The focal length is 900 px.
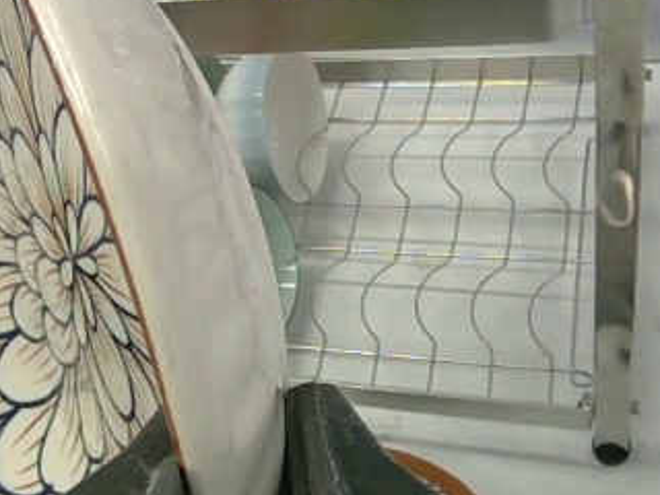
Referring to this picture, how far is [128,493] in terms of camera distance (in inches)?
3.56

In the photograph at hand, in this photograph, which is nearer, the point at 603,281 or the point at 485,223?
the point at 603,281

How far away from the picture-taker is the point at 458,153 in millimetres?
745

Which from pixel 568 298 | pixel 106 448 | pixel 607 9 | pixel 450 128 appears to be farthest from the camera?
pixel 450 128

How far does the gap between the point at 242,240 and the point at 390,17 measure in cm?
22.1

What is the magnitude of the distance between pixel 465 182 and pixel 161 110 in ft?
2.078

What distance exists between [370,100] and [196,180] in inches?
27.86

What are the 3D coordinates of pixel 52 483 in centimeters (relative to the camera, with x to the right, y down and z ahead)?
(-7.3, 6.2, 22.9)

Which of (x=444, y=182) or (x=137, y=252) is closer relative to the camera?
(x=137, y=252)

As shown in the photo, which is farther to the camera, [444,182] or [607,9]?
[444,182]

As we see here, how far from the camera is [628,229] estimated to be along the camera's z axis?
0.438 meters

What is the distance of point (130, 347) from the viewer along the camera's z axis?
0.187 metres

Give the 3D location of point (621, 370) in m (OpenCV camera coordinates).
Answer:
(0.158, 0.067, 0.494)

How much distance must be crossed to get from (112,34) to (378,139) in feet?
2.224

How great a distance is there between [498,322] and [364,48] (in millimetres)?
359

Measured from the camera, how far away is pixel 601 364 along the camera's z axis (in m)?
0.493

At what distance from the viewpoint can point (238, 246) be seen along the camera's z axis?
0.113 meters

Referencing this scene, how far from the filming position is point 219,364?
101mm

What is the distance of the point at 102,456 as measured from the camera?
0.212 m

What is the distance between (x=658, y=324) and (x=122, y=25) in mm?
577

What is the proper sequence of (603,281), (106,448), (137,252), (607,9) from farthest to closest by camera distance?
(603,281) → (607,9) → (106,448) → (137,252)

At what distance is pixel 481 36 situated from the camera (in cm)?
32.6

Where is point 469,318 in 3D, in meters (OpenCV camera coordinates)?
(0.099, 0.052, 0.655)
